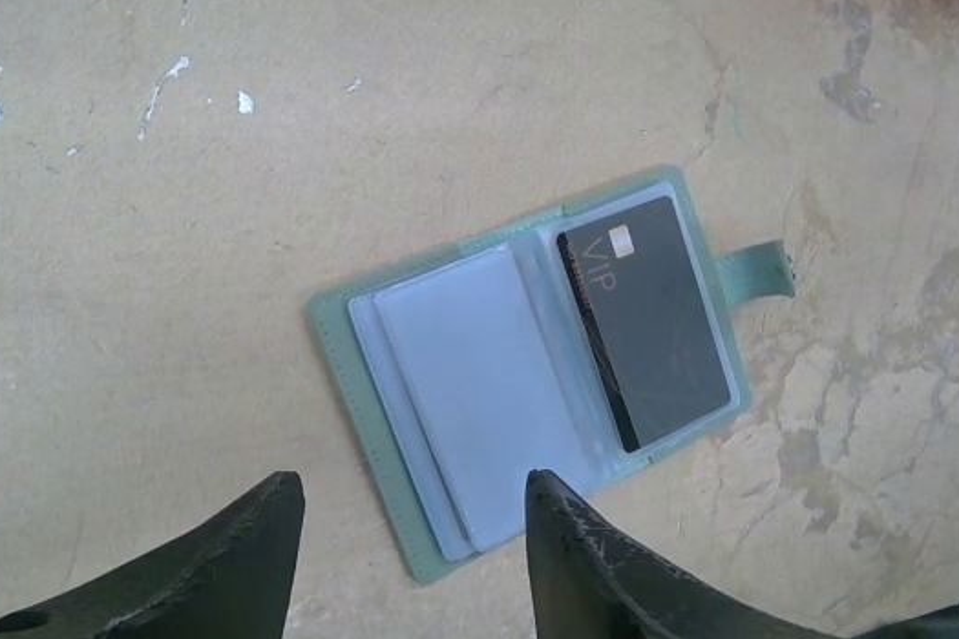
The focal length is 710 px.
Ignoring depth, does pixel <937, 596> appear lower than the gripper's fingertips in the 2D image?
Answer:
Yes.
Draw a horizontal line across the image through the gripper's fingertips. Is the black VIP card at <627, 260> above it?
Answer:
Yes.
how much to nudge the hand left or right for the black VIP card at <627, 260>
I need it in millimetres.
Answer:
It comes to 75 mm to the right.
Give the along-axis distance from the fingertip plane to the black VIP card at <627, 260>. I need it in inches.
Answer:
About 4.9 in along the axis.
